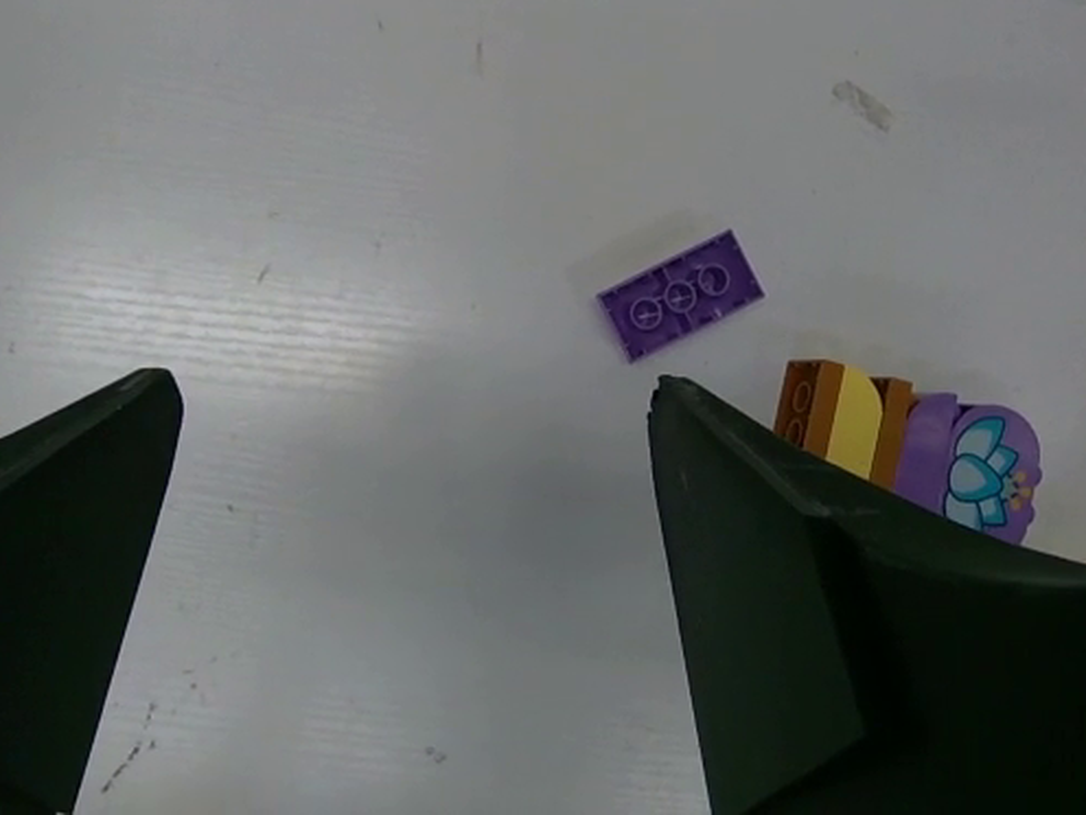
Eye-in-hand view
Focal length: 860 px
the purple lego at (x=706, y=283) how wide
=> 2.9 cm.
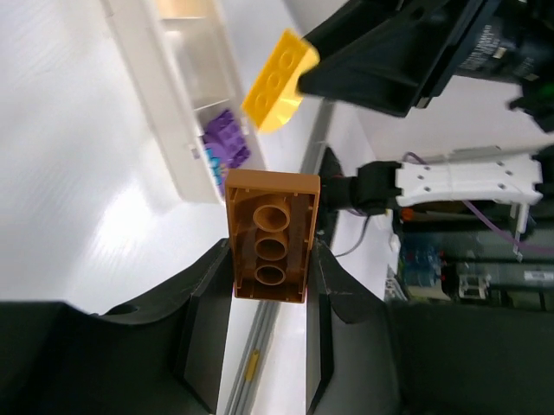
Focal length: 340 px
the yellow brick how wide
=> 3.3 cm.
